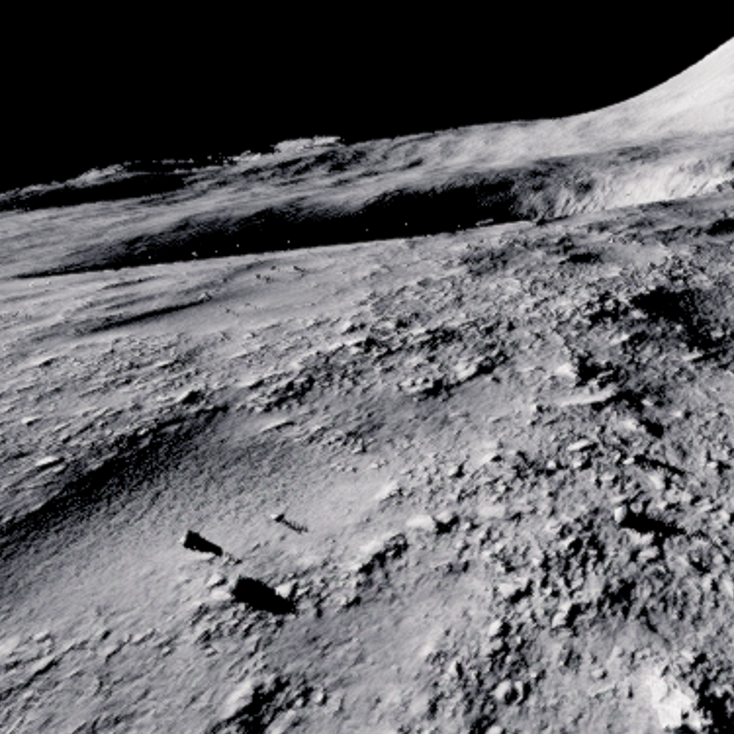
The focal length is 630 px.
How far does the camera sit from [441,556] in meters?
1.26

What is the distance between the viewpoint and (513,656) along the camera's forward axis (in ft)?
3.27

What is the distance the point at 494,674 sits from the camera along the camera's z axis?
3.19 ft

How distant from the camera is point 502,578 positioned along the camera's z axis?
1.17 metres

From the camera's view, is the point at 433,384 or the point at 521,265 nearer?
the point at 433,384

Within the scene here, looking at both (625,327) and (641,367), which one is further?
(625,327)

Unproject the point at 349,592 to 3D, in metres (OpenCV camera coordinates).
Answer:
(-0.03, 0.41, 1.20)

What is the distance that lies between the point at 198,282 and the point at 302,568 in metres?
4.37

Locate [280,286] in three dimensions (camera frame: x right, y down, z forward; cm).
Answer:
(-61, -60, 453)

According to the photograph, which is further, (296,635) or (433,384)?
(433,384)

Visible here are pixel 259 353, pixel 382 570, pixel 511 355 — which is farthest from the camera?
pixel 259 353

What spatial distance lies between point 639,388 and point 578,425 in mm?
312

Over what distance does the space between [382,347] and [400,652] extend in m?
1.72

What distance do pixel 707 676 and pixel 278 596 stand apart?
2.35 ft

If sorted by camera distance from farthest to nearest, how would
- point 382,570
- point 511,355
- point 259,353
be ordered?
point 259,353, point 511,355, point 382,570

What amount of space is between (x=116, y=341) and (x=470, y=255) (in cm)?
254

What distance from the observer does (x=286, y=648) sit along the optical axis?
1.10 meters

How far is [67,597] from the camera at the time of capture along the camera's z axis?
134cm

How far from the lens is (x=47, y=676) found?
1136 millimetres

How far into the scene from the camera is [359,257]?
17.8 feet

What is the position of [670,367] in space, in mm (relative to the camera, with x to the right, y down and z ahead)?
(979, -6, 1975)

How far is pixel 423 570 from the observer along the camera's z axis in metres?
1.23

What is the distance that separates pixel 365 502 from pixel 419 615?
41 centimetres
